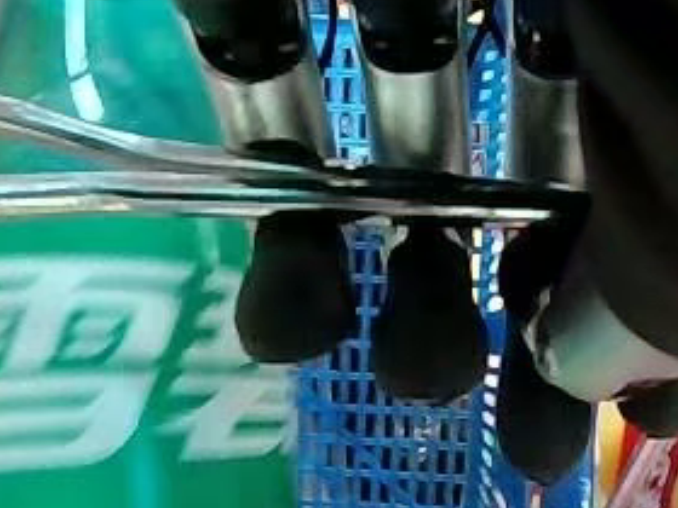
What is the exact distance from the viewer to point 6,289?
126 millimetres

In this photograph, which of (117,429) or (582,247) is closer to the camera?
(582,247)

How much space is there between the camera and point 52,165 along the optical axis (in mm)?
127

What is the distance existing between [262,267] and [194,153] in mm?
20

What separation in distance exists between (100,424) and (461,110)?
0.252 feet

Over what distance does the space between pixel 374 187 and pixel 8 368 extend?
0.211 ft

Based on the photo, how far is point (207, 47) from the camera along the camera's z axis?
11.2cm

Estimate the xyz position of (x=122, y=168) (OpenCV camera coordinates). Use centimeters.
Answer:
(-3.2, -1.2, 12.4)

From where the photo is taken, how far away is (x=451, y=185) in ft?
0.41

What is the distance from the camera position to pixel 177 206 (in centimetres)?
12.4

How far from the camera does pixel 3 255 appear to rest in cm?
12.7

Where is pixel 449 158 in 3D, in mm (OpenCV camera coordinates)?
(18, -15, 129)

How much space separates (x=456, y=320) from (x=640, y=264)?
0.05 metres

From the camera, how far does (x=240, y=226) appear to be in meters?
0.13

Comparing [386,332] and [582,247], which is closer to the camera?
[582,247]

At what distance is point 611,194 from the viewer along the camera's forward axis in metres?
0.07

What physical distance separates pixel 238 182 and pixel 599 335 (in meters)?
0.06

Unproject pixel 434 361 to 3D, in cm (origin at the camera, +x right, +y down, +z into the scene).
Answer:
(1.6, 1.8, 12.5)

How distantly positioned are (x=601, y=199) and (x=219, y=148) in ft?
0.25

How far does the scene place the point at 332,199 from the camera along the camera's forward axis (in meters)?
0.12
